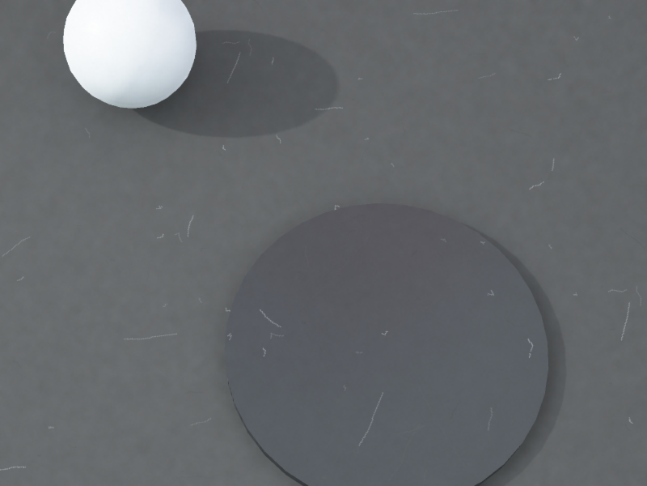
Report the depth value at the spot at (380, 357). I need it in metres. 0.358 m
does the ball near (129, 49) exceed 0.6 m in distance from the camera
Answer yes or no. no
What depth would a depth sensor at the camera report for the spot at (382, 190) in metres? 0.389 m
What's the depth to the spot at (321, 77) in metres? 0.408 m
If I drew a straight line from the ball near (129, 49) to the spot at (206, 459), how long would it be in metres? 0.128 m
